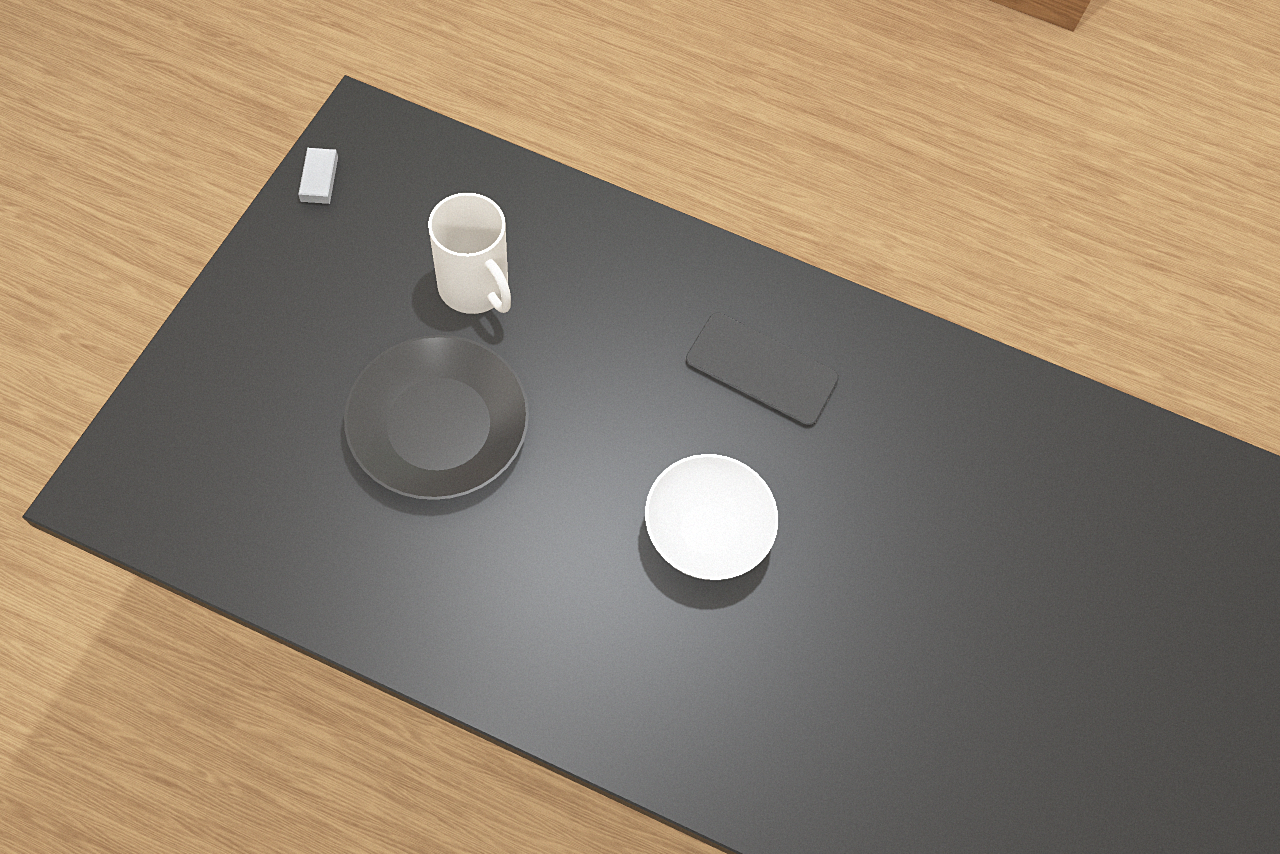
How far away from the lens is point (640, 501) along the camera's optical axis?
1.233m

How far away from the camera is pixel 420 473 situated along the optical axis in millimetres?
1221

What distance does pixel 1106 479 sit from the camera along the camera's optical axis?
4.209ft

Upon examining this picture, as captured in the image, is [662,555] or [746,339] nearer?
[662,555]

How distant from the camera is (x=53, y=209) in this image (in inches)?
85.24

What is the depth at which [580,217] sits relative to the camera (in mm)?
1378

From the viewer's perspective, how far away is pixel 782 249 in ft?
7.360

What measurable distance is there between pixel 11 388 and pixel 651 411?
1.298 metres

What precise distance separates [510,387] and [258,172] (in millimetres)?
1213

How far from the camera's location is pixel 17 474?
6.387 feet

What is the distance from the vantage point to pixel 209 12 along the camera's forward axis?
2.386 meters

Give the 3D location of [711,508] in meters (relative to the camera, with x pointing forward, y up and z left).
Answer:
(1.231, -0.084, -0.074)

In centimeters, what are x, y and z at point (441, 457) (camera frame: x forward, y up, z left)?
(123.3, -3.2, 20.5)

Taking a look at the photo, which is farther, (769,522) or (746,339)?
(746,339)

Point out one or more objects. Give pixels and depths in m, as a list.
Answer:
- plate (436,417): 1.252 m
- bowl (711,517): 1.227 m

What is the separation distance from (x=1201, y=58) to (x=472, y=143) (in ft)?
6.021

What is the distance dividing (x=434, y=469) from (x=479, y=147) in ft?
1.366

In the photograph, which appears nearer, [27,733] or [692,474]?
[692,474]
